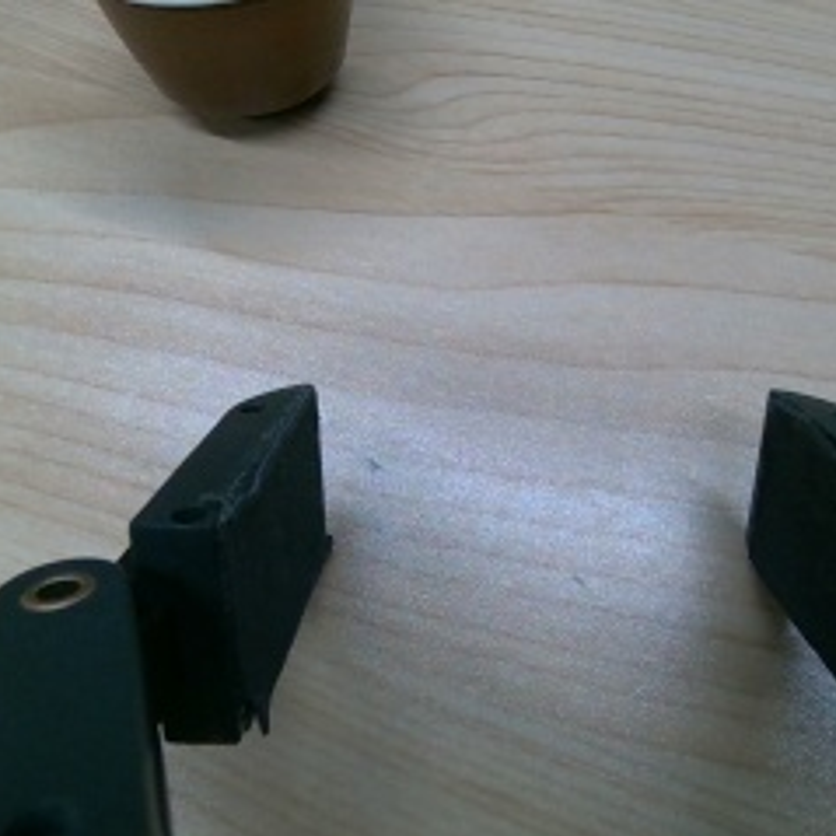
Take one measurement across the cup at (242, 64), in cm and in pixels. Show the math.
True size ~ 3.4 cm
Endpoints: (141, 64), (341, 64)
Apparent size = 341 - 141 = 200 px
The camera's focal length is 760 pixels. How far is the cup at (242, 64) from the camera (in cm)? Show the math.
Distance = focal length * true size / apparent size = 760 * 3.4 / 200 = 12.9 cm
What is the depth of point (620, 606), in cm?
10.2
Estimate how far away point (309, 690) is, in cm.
9.6
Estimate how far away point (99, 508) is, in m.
0.108
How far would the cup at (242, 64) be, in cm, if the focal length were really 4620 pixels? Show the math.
Distance = focal length * true size / apparent size = 4620 * 3.4 / 200 = 78.5 cm
